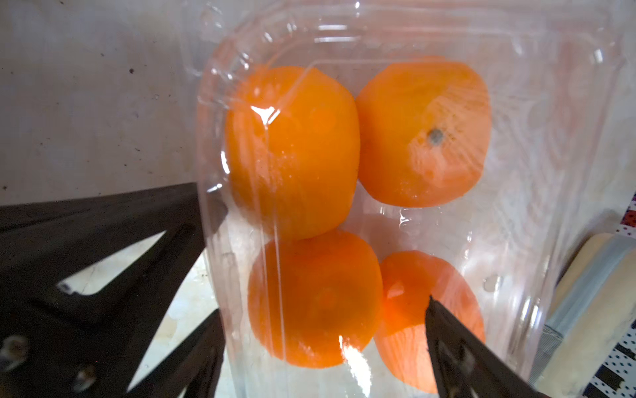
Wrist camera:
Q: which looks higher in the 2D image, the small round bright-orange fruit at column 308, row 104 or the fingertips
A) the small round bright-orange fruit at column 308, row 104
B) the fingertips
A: A) the small round bright-orange fruit at column 308, row 104
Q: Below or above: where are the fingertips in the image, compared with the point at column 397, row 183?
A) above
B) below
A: B) below
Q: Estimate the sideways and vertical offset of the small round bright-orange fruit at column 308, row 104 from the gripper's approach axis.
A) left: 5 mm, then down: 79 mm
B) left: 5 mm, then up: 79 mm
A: B) left: 5 mm, then up: 79 mm
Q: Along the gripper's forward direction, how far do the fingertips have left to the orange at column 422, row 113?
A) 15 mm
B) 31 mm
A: B) 31 mm
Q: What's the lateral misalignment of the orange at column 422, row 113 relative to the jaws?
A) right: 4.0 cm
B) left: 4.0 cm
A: A) right: 4.0 cm
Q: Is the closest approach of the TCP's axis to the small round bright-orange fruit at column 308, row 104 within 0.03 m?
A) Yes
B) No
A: B) No
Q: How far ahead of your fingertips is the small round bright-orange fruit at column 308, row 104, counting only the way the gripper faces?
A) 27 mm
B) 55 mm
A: A) 27 mm
